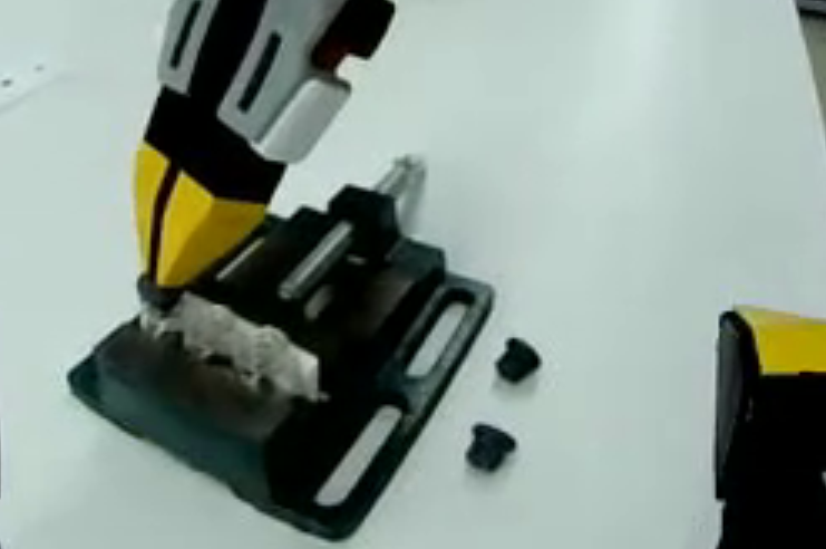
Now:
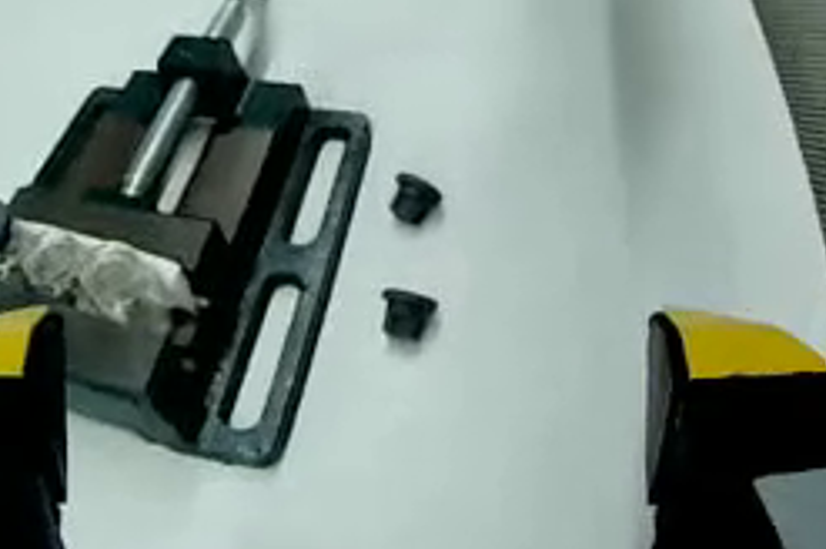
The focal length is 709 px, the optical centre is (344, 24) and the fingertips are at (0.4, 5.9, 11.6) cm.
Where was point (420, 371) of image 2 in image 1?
[496, 495]
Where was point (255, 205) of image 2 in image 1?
[384, 334]
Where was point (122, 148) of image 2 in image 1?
[281, 263]
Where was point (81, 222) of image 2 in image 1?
[241, 308]
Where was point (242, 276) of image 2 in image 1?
[361, 386]
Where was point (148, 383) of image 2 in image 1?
[262, 449]
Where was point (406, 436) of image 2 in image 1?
[467, 543]
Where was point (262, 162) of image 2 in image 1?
[397, 302]
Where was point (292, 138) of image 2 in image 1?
[426, 291]
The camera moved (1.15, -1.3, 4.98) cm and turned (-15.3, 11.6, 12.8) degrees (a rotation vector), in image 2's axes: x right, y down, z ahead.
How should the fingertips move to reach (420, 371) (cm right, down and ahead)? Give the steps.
Match in image 1: (496, 495)
Lens distortion: too large to triangulate
Depth ≈ 20.6 cm
Right of the camera ≈ 2.4 cm
Down from the camera ≈ 11.1 cm
Offset = (right, down, depth) - fingertips = (2.4, 11.1, 20.6) - (0.4, 5.9, 11.6) = (2.0, 5.2, 9.0) cm
Between the fingers? no
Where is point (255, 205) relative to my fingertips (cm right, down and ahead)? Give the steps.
Match in image 1: (384, 334)
Lens distortion: too large to triangulate
Depth ≈ 24.4 cm
Right of the camera ≈ -3.1 cm
Down from the camera ≈ 6.4 cm
Offset = (right, down, depth) - fingertips = (-3.1, 6.4, 24.4) - (0.4, 5.9, 11.6) = (-3.5, 0.5, 12.8) cm
Between the fingers? no
